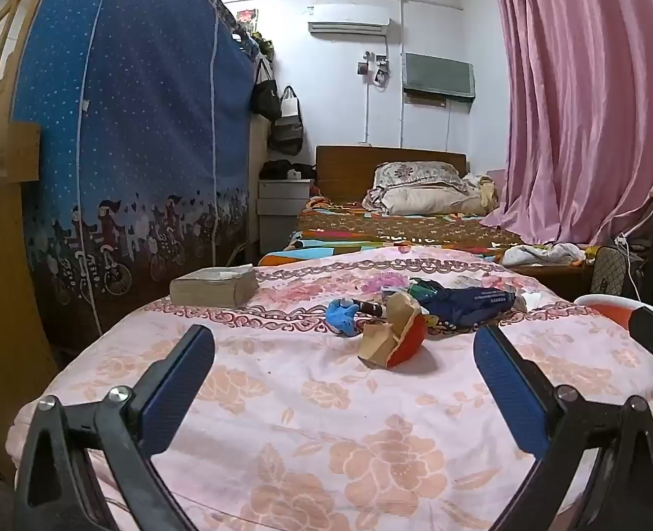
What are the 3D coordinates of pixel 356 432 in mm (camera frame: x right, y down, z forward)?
(17, 102, 165)

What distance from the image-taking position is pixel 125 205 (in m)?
0.726

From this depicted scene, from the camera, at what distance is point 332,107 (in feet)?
8.448

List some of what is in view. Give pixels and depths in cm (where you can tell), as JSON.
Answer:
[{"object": "dark blue wrapper", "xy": [469, 302], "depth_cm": 28.3}, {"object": "pink curtain", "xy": [588, 92]}, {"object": "blue glove", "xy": [344, 315], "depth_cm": 27.8}, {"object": "blue fabric wardrobe", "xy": [139, 127], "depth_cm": 72.4}, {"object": "torn tan-and-red paper cup", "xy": [393, 336], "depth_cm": 23.8}, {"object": "pink floral quilt", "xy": [346, 403], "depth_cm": 20.1}]

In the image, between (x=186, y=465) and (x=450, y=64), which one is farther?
(x=450, y=64)

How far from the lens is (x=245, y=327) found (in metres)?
0.298

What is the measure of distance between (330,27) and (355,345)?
120.46 inches

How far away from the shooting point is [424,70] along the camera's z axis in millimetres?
2351

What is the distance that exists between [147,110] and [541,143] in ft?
5.804

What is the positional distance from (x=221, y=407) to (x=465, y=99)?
319.1 centimetres

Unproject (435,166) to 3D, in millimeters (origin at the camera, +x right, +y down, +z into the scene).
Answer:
(884, -795, 2257)

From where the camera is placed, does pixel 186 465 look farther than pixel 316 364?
No

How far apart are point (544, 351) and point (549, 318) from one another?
83mm

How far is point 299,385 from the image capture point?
219 millimetres

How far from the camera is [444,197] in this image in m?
2.142

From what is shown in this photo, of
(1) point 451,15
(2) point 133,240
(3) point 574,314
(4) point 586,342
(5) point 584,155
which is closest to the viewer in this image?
(4) point 586,342

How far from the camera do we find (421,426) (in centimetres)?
16.5

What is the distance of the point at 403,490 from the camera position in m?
0.114
